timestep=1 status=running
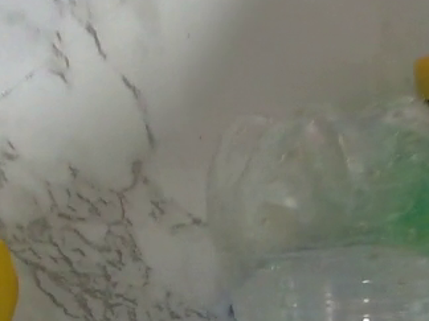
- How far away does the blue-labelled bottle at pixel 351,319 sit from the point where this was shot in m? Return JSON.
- {"estimate_m": 0.104}
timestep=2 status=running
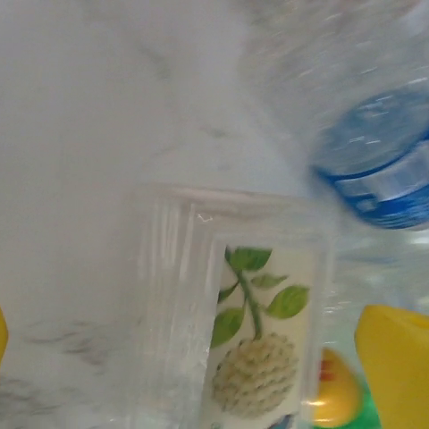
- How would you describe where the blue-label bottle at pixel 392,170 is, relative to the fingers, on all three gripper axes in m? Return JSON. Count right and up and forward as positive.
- {"right_m": 0.095, "up_m": 0.012, "forward_m": 0.079}
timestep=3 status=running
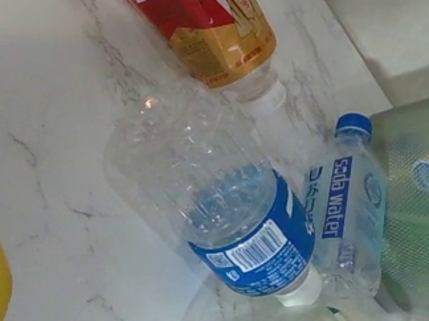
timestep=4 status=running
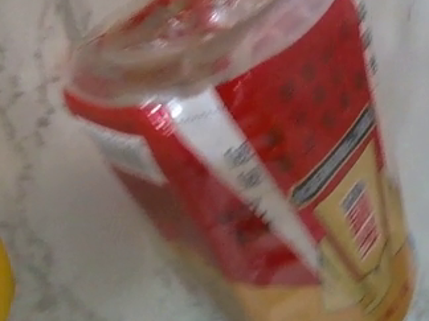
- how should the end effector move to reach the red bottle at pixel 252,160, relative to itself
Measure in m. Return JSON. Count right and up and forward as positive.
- {"right_m": -0.003, "up_m": 0.020, "forward_m": 0.005}
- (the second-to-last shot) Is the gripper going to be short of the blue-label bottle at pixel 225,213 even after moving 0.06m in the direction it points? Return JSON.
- {"estimate": true}
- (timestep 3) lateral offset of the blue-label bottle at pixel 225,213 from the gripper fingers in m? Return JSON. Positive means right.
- {"right_m": -0.024}
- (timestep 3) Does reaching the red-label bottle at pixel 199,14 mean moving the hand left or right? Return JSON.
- {"estimate": "left"}
